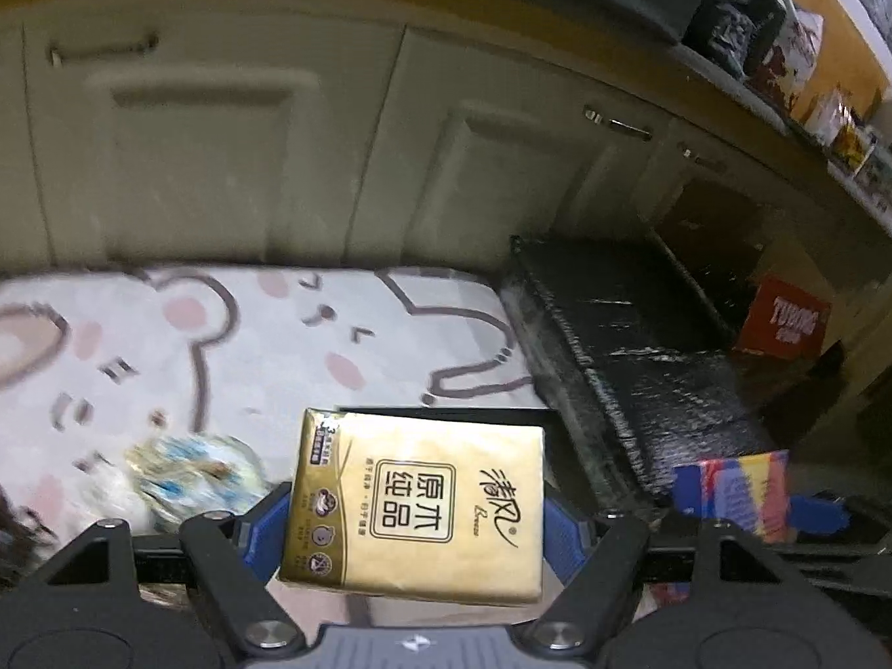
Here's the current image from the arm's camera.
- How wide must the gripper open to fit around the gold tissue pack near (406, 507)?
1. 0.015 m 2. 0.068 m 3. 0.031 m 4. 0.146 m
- 2
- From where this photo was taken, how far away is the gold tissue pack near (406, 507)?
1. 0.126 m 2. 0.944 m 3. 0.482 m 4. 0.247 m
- 1
